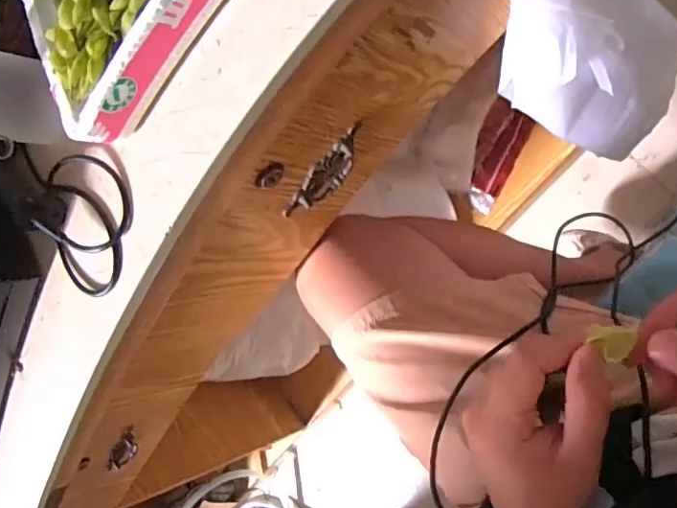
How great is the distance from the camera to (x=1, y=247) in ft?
1.610

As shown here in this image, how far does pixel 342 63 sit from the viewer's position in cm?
38.7

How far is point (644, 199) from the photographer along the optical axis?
3.058ft

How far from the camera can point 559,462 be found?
26.1 centimetres

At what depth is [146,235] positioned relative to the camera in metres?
0.412

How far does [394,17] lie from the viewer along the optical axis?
1.244 ft

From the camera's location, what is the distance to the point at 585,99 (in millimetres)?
520

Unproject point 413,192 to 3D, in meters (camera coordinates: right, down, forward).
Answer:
(0.127, -0.105, 1.003)

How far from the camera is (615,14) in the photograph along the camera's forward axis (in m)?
0.437

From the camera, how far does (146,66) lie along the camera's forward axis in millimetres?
367

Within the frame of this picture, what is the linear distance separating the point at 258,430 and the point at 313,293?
2.061 ft

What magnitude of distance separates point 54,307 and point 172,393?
0.201 metres

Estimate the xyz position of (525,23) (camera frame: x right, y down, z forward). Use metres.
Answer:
(0.141, -0.185, 0.426)

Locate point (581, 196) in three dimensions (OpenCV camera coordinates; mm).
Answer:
(439, -107, 1002)

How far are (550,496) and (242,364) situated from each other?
85.5 cm
